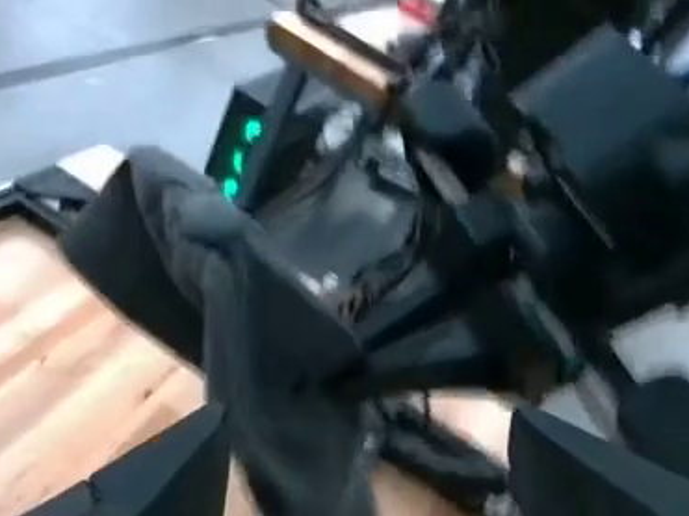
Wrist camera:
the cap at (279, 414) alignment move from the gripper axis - 2.2 centimeters to the left, then 4.1 centimeters down
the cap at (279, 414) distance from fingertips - 9.9 centimeters
